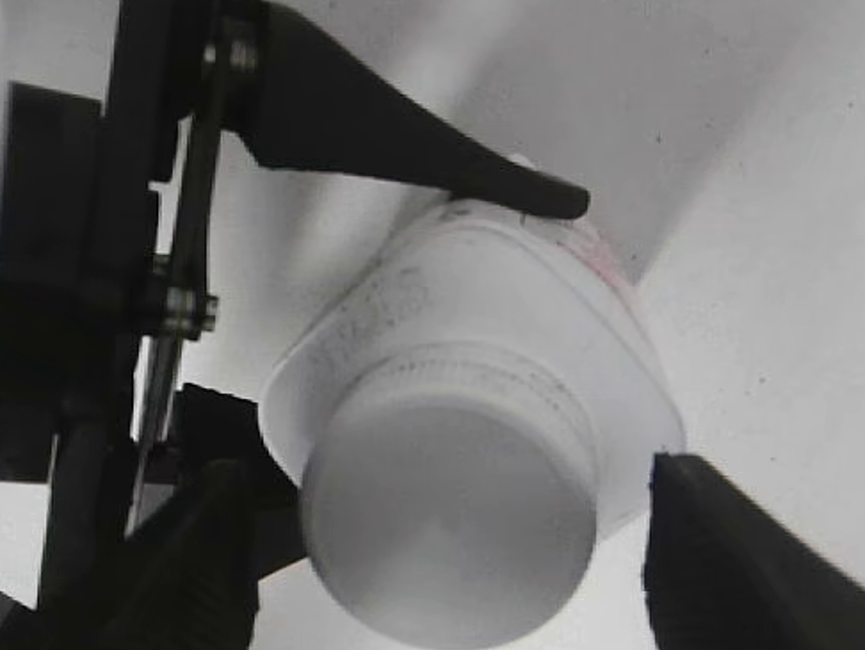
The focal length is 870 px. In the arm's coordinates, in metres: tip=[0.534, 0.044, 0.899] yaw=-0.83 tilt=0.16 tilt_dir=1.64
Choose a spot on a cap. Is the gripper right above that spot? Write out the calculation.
Cap: at (449, 515)
Going straight down, the gripper lands at: (453, 523)
Gap right in the picture ≈ 0.000 m
Gap up in the picture ≈ 0.003 m
Picture right, in the arm's axes = (cos(yaw), sin(yaw)) = (cos(-0.83), sin(-0.83)) = (0.675, -0.738)
Picture up, in the arm's axes = (-sin(yaw), cos(yaw)) = (0.738, 0.675)
Move = gap right · picture right + gap up · picture up = 0.000 · (0.675, -0.738) + 0.003 · (0.738, 0.675) = (0.002, 0.002) m
New position = tip + move = (0.534, 0.044) + (0.002, 0.002) = (0.536, 0.046) m
Length of the move = √(0.002² + 0.002²) = 0.003 m
Lined up (within 0.02 m)? 0.003 < 0.02, so yes
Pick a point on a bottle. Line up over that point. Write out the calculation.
Bottle: at (477, 303)
Going straight down, the gripper lands at: (453, 523)
Gap right in the picture ≈ 0.001 m
Gap up in the picture ≈ 0.025 m
Picture right, in the arm's axes = (cos(yaw), sin(yaw)) = (cos(-0.83), sin(-0.83)) = (0.675, -0.738)
Picture up, in the arm's axes = (-sin(yaw), cos(yaw)) = (0.738, 0.675)
Move = gap right · picture right + gap up · picture up = 0.001 · (0.675, -0.738) + 0.025 · (0.738, 0.675) = (0.019, 0.016) m
New position = tip + move = (0.534, 0.044) + (0.019, 0.016) = (0.553, 0.060) m
Length of the move = √(0.019² + 0.016²) = 0.025 m
Already lined up (within 0.02 m)? 0.025 ≥ 0.02, so no
